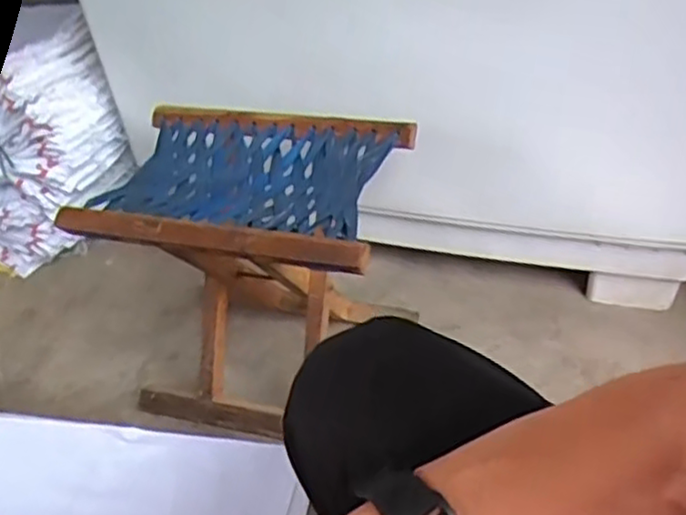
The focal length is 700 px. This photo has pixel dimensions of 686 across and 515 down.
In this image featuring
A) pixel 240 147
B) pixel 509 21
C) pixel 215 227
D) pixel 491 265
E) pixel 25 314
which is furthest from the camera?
pixel 25 314

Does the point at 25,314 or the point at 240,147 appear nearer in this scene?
the point at 240,147

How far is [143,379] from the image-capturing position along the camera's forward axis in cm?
90.0

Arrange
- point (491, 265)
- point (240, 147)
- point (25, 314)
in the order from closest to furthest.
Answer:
point (240, 147)
point (491, 265)
point (25, 314)

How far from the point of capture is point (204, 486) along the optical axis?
0.469 metres

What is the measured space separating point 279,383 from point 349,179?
0.295 meters

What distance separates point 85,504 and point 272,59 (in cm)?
53.9

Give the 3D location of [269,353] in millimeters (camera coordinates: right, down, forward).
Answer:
(-93, 123, 898)

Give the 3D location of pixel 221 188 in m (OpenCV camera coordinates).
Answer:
(-0.127, -0.072, 0.738)

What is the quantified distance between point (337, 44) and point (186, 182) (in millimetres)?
214

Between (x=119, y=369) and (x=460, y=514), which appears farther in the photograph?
(x=119, y=369)

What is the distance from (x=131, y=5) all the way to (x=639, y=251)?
68.6cm

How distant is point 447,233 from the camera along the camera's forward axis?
2.893 feet

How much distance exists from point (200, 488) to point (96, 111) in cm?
70.2

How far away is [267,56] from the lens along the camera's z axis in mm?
823

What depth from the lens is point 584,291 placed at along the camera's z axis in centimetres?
88.8

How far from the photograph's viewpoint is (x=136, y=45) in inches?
36.65

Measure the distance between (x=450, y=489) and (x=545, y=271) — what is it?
0.634 m

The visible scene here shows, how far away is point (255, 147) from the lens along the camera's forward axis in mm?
773

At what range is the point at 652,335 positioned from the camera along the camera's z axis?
858 millimetres

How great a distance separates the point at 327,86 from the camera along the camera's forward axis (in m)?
0.815

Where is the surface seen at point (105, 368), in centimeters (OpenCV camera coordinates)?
(-31.1, 14.6, 92.3)

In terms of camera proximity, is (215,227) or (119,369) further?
(119,369)
